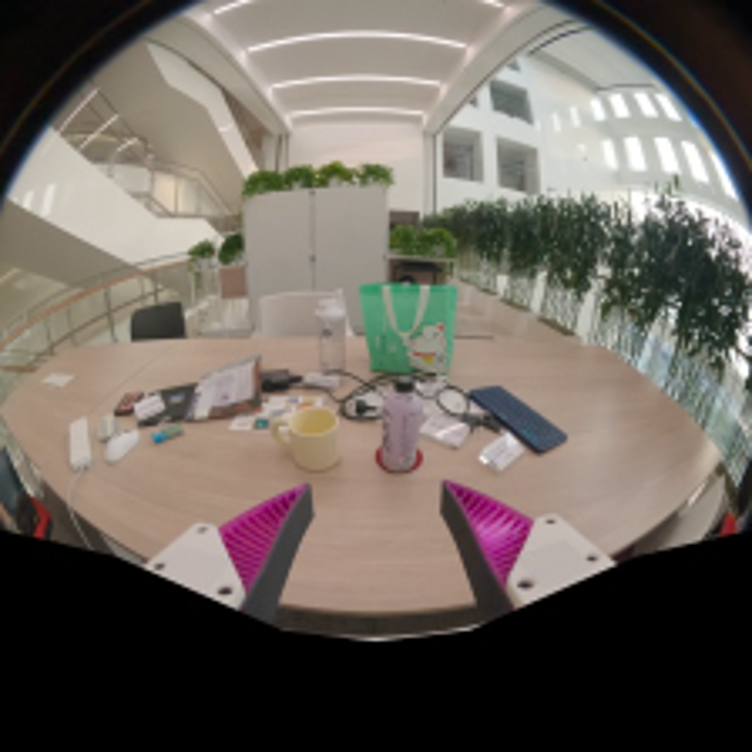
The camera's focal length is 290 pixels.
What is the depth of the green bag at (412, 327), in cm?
83.7
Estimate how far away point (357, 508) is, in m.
0.434
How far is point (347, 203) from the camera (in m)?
2.671
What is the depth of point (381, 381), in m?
0.822
